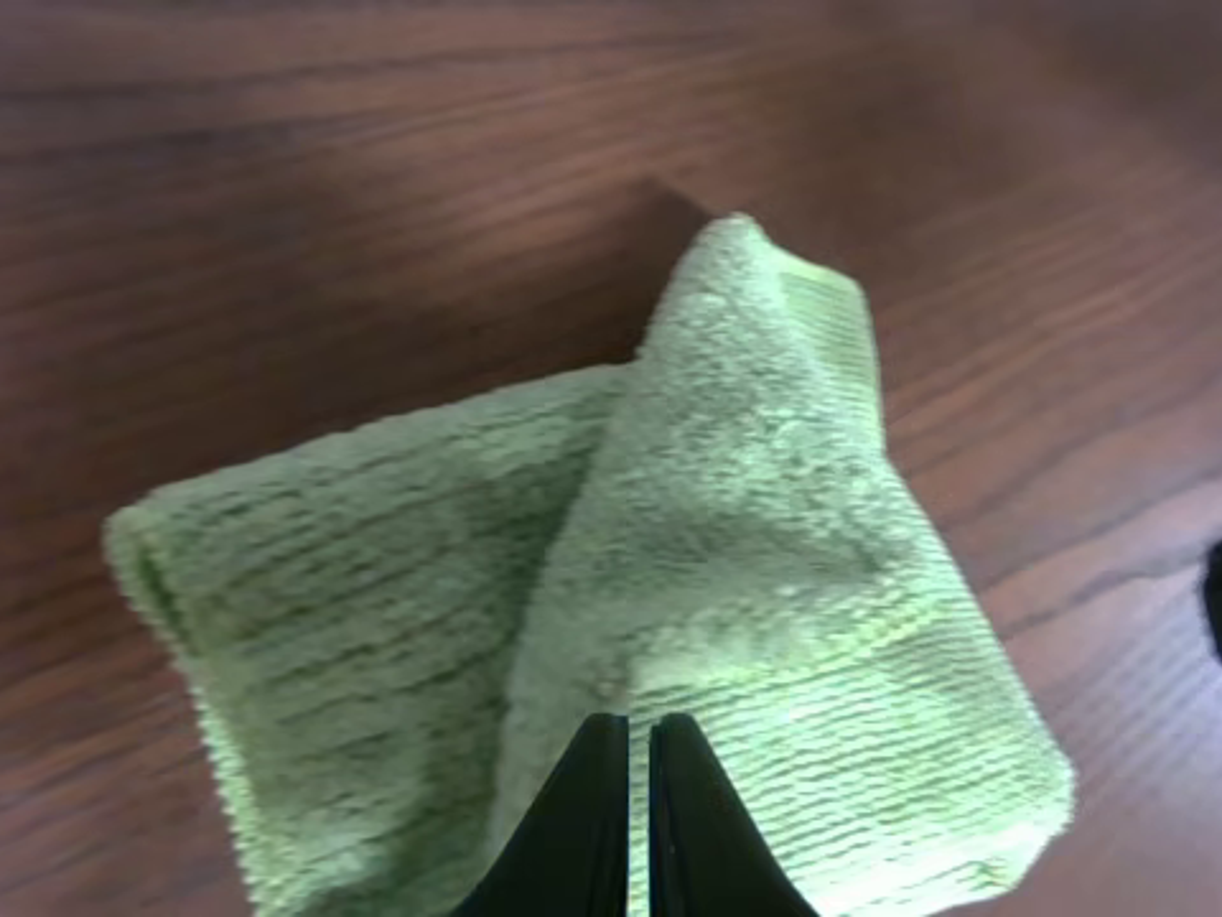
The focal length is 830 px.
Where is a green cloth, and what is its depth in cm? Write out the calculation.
Pixel: (630, 538)
Edge pixels: (234, 832), (931, 525)
Span in the image = √((931 - 234)² + (832 - 525)²) = 762 px
True span ≈ 10.6 cm
Depth = focal length × true span / span in the image = 830 × 10.6 / 762 = 11.5 cm
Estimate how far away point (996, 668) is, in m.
0.146
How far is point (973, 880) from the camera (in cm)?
14.1
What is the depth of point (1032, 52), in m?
0.259
